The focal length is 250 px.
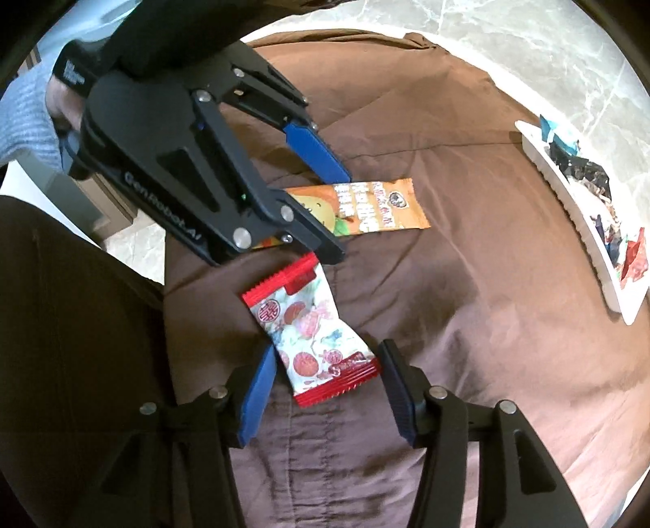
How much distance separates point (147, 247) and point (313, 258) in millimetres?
1344

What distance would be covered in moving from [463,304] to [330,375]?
0.286 feet

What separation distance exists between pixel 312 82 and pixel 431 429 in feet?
1.188

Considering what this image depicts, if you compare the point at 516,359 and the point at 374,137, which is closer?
the point at 516,359

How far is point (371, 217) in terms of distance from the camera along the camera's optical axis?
149mm

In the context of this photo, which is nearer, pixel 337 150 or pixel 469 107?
pixel 337 150

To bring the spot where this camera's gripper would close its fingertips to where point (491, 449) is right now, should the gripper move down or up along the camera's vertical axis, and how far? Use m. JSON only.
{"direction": "down", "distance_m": 0.017}

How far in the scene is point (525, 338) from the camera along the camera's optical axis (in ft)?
0.390

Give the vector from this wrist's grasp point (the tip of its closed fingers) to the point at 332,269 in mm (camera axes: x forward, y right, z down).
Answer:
(8, 5, -41)

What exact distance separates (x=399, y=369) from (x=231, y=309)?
3.55 inches

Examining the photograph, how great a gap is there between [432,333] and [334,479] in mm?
91

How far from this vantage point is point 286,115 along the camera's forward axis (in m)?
0.131

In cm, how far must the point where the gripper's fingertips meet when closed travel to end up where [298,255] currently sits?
5.2

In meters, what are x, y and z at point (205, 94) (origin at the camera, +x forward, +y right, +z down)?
(0.073, -0.048, -0.076)

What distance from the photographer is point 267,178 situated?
0.555 feet

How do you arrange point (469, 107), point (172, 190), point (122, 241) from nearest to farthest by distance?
point (172, 190) → point (469, 107) → point (122, 241)

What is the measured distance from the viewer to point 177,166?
0.219 ft

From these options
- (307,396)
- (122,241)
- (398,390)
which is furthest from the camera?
(122,241)

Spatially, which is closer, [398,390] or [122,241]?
[398,390]

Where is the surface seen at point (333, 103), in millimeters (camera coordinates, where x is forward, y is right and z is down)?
(224, 14, -193)

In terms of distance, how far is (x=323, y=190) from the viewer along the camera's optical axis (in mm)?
155

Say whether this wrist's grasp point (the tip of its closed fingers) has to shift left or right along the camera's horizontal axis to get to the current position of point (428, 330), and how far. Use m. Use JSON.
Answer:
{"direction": "right", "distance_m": 0.056}

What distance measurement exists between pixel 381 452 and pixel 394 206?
14.5cm

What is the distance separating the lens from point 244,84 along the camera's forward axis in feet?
0.338

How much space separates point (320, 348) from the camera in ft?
0.379

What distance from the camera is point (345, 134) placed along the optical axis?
0.647ft

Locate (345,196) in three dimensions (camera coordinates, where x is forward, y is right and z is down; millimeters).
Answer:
(153, 16, -52)
